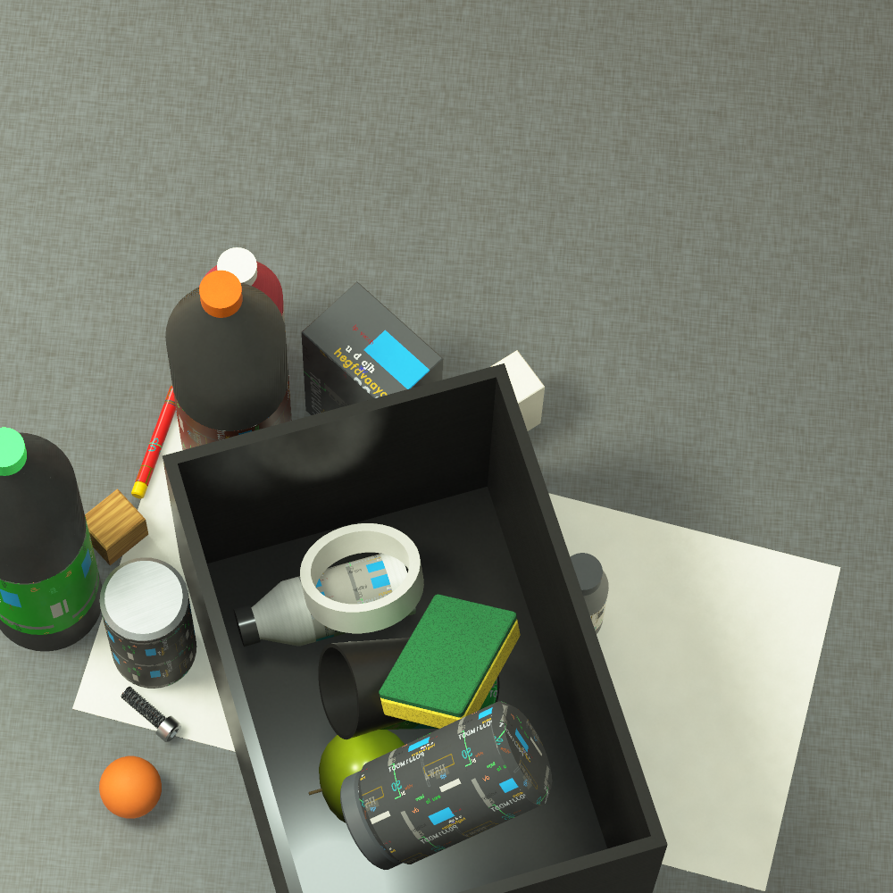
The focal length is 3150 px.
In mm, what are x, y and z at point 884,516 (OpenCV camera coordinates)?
(349, 56, 2514)

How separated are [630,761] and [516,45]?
0.734 meters

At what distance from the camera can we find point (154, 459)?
2.511 metres

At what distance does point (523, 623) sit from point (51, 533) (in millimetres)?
416

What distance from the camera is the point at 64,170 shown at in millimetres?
2619

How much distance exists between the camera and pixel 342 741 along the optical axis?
2361mm

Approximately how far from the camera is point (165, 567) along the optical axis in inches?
92.76

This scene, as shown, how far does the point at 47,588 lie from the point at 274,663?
8.31 inches

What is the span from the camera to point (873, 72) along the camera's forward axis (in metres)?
2.669

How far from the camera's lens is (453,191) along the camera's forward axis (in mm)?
2618

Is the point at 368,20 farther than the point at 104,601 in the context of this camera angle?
Yes

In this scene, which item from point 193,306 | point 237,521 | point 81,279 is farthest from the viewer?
point 81,279

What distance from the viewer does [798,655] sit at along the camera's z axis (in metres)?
2.468

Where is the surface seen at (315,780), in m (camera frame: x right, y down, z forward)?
(-0.100, 0.256, 2.419)

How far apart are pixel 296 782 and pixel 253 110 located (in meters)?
0.587

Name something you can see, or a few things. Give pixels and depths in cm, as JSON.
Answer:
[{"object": "sponge", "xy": [449, 662], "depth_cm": 225.5}, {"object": "jar", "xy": [446, 787], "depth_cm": 217.2}]

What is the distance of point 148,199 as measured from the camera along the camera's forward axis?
2.610 m

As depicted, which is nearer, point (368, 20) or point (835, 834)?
point (835, 834)
